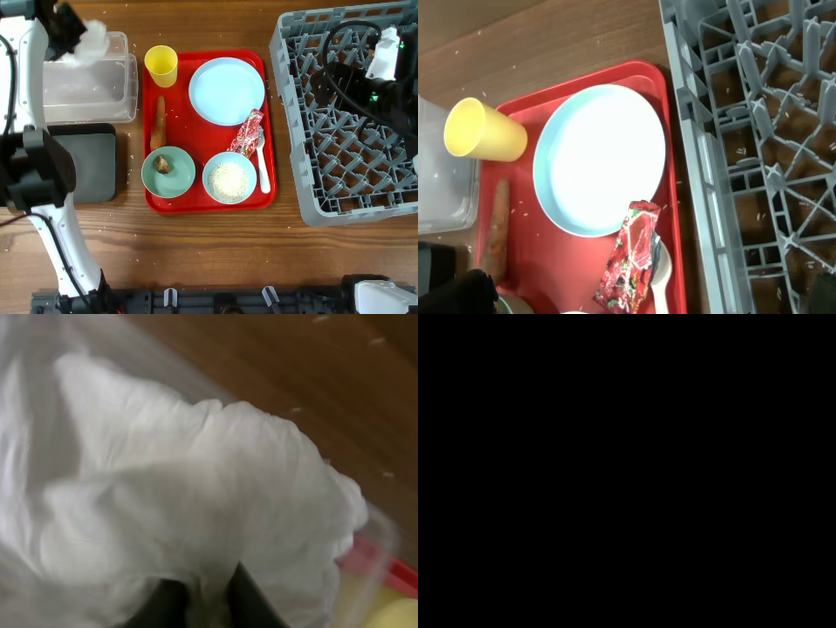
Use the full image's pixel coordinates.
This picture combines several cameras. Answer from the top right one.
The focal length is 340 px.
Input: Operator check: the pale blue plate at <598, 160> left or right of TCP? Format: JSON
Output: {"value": "left"}
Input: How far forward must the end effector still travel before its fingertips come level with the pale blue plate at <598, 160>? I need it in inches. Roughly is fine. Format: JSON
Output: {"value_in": 12}
